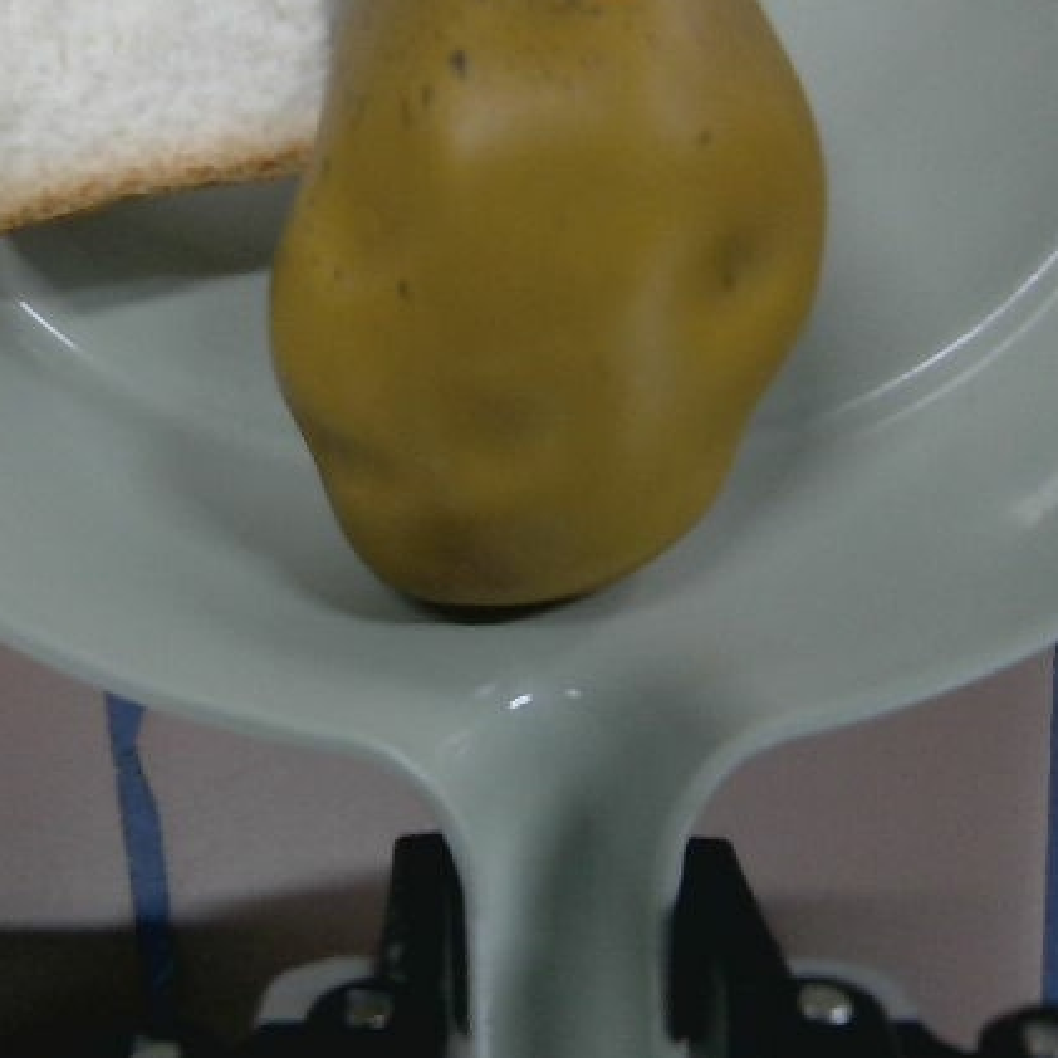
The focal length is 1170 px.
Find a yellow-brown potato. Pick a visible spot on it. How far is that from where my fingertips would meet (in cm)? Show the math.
Where the fingertips would meet: at (566, 913), depth ≈ 16.0 cm
Yellow-brown potato: at (551, 260), depth ≈ 12.1 cm
Forward = object depth - fingertip depth = 12.1 - 16.0 = -3.9 cm
Right of the fingertips ≈ -0.4 cm
Down from the fingertips ≈ -8.2 cm
Distance = sqrt(forward^2 + right^2 + down^2) = sqrt((-3.9)^2 + (-0.4)^2 + (-8.2)^2) = 9.1 cm
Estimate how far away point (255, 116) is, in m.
0.16
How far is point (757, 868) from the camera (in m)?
0.30
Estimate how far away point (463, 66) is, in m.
0.12
